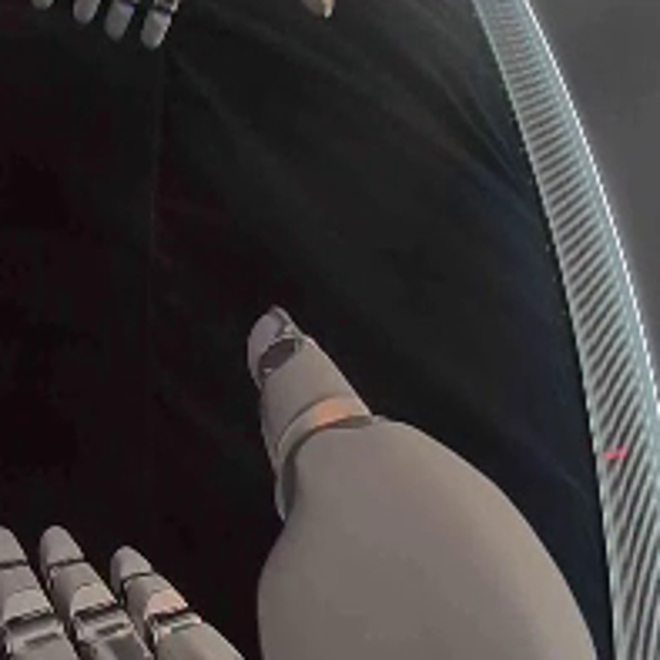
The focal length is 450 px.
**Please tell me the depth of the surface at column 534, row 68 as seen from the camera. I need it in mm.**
1495 mm

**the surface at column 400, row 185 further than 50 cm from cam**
Yes

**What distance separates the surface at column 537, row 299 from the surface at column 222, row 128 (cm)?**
90.1 cm

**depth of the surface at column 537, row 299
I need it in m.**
1.200 m

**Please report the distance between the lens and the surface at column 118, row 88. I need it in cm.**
64.1 cm

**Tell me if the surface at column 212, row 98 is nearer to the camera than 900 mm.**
Yes

